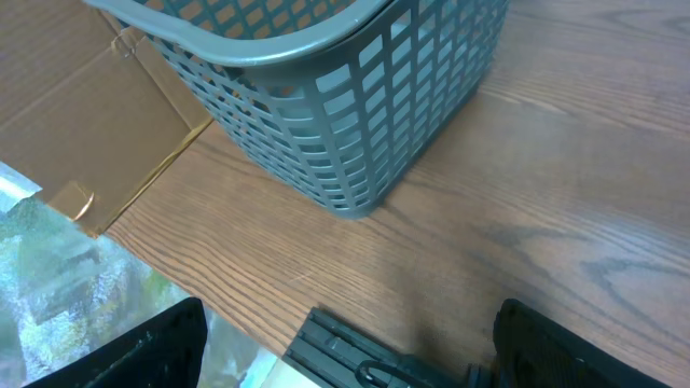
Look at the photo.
whats closer to the camera the spot at pixel <380, 260> or the spot at pixel <114, 125>
Reply in plain English.
The spot at pixel <380, 260> and the spot at pixel <114, 125> differ in depth, and the closer of them is the spot at pixel <380, 260>.
I need the actual distance from the spot at pixel <289, 286> to the spot at pixel <188, 322>, not the on-screen one. Reply in plain English.
In the real scene, the spot at pixel <289, 286> and the spot at pixel <188, 322> are separated by 0.336 m, point to point.
Where along the depth axis is the spot at pixel <312, 30>, counting from the camera? Reply in plain English.
Along the camera's viewing axis, the spot at pixel <312, 30> is 0.189 m out.
Tell me how far it is between the spot at pixel <380, 260> and the spot at pixel <114, 125>. Reply in plain English.
A straight line from the spot at pixel <380, 260> to the spot at pixel <114, 125> would be 0.405 m long.
Please compute the straight-line distance between the spot at pixel <624, 234> and the spot at pixel <312, 30>. Reply in plain English.
Taking depth into account, the spot at pixel <624, 234> and the spot at pixel <312, 30> are 0.387 m apart.
Which has more distance from the camera: the spot at pixel <188, 322> or the spot at pixel <624, 234>? Reply in plain English.
Comparing the spot at pixel <624, 234> with the spot at pixel <188, 322>, the object at greater depth is the spot at pixel <624, 234>.
